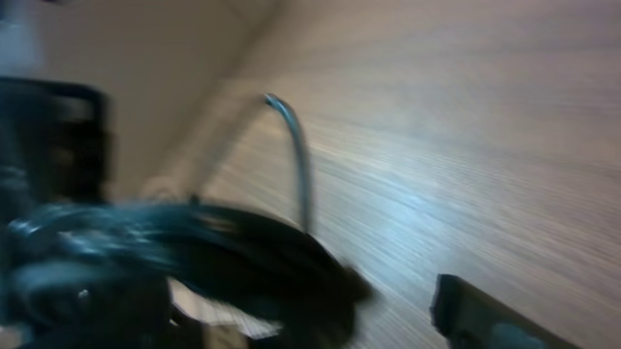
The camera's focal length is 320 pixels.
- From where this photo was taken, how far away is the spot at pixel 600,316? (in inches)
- 6.4 inches.
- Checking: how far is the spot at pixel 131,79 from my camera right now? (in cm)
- 72.6 centimeters.
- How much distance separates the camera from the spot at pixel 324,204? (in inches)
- 13.2 inches.
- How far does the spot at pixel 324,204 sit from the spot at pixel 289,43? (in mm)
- 412 millimeters.
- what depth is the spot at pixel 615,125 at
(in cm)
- 19.9 centimeters.
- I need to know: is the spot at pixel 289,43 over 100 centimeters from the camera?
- No.
